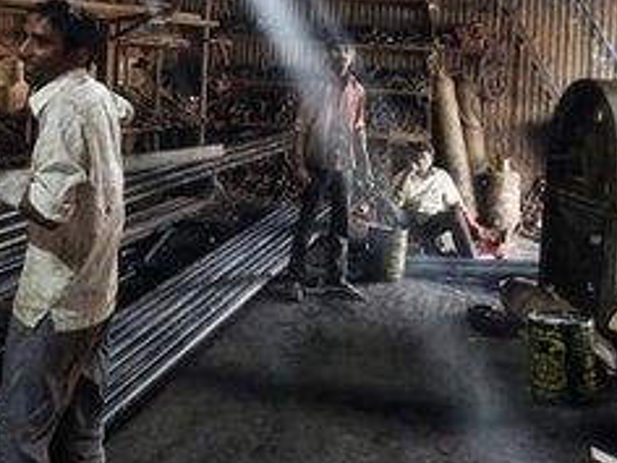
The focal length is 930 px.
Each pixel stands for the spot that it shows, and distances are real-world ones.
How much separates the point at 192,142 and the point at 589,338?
7.87m

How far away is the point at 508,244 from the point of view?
12417 millimetres

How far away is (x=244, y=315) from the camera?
25.1 feet

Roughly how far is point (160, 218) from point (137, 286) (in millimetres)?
673

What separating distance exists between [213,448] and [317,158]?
406 centimetres

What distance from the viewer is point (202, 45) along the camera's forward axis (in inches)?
506

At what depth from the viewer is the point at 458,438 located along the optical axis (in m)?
5.31

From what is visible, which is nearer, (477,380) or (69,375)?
(69,375)

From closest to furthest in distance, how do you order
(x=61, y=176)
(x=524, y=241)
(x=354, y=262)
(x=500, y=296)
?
1. (x=61, y=176)
2. (x=500, y=296)
3. (x=354, y=262)
4. (x=524, y=241)

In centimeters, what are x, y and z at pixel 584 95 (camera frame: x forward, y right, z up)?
(782, 224, 111)

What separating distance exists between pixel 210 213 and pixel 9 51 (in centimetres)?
334

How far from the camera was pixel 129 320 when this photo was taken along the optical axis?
6.39 metres

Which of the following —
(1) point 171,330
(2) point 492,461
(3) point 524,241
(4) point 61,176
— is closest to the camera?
(4) point 61,176

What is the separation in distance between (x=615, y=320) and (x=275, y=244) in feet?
13.2

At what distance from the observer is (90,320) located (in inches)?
125

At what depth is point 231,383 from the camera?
19.6ft

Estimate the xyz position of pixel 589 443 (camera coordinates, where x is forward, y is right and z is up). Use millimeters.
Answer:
(5382, 1578, -1200)

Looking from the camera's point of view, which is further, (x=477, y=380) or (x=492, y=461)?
(x=477, y=380)

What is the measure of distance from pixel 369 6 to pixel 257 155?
407 centimetres

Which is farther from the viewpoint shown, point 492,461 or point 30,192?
point 492,461

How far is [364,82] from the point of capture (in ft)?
48.2

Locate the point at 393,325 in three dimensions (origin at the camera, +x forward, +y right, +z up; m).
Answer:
(7.71, 0.69, -0.78)

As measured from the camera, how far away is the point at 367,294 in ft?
28.6
